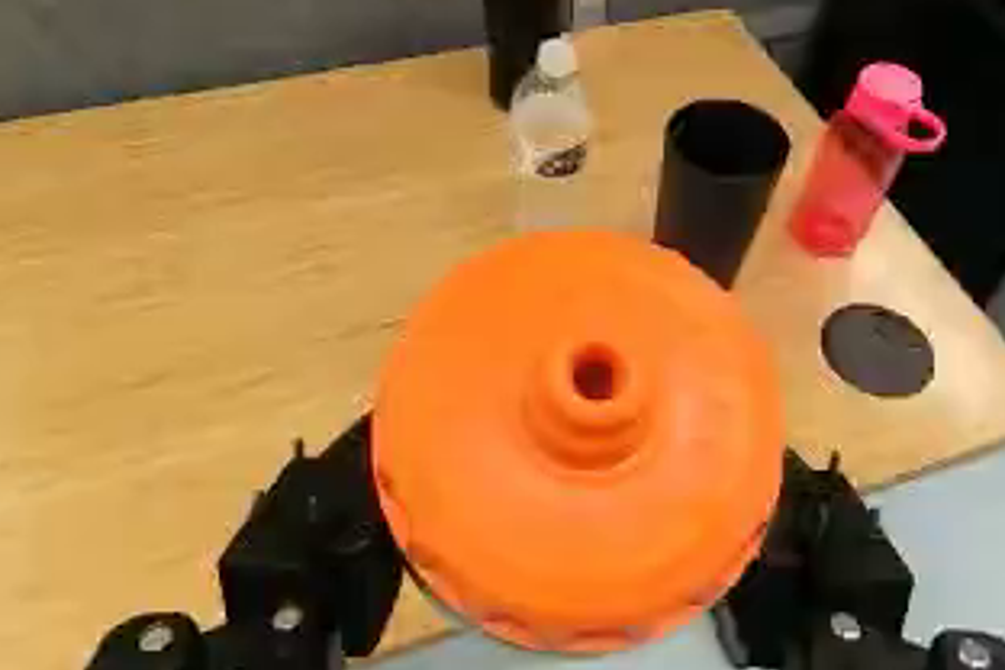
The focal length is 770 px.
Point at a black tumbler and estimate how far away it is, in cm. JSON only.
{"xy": [723, 149], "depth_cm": 57.9}
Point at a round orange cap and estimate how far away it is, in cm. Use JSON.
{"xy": [574, 426], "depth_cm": 10.4}
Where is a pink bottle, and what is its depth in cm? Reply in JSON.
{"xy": [880, 120], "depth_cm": 57.0}
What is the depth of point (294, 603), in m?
0.122
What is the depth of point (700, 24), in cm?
91.6
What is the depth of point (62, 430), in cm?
56.4
